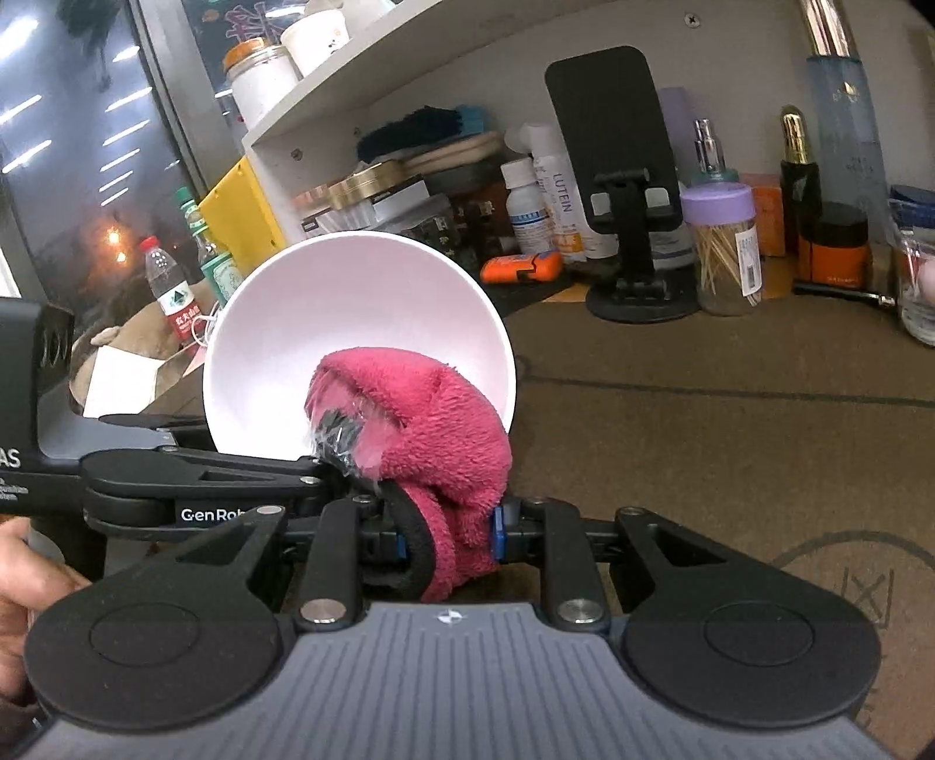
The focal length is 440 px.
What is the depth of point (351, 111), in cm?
47.6
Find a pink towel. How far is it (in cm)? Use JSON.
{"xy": [426, 431], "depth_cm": 11.0}
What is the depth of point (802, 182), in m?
0.215
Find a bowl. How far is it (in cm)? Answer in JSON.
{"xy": [336, 291], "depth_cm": 20.1}
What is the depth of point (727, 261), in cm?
20.6
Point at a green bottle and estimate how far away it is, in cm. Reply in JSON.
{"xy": [219, 268], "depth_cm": 51.7}
